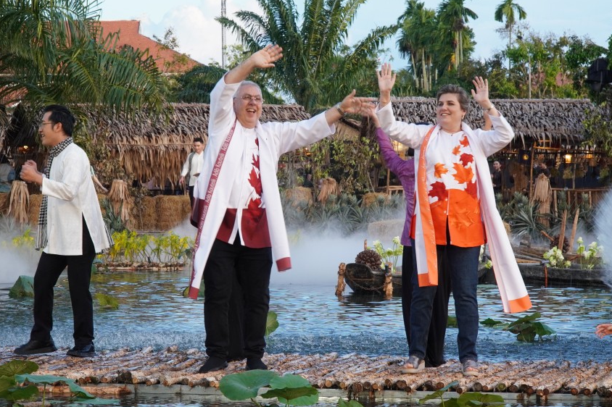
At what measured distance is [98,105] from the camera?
20.1 meters

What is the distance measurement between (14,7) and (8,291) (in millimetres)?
7434

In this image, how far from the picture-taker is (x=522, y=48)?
131 feet

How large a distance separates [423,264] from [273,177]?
99cm

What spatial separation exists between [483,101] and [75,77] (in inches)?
532

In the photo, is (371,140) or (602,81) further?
(371,140)

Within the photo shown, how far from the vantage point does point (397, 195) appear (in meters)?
23.3

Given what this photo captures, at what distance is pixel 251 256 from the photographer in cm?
622

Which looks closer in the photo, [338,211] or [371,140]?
[338,211]

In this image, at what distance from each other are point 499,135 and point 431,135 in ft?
1.27

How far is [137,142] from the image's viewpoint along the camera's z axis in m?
25.8

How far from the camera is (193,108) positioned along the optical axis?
2669cm

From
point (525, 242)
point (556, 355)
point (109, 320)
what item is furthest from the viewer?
point (525, 242)

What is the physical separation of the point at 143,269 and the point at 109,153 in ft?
25.9

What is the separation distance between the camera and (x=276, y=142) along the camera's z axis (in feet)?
20.8

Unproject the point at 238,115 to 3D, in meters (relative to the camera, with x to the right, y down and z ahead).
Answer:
(-0.38, -0.50, 6.15)

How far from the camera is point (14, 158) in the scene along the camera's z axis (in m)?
25.3

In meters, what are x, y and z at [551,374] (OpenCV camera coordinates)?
(1.36, 0.95, 6.02)

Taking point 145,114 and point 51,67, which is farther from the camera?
point 145,114

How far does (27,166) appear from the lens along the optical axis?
21.1 ft

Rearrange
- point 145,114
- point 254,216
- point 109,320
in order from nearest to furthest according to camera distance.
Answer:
point 254,216, point 109,320, point 145,114

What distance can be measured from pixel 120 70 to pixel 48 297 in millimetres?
12519

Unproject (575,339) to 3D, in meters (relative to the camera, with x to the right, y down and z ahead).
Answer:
(2.12, 1.07, 8.55)
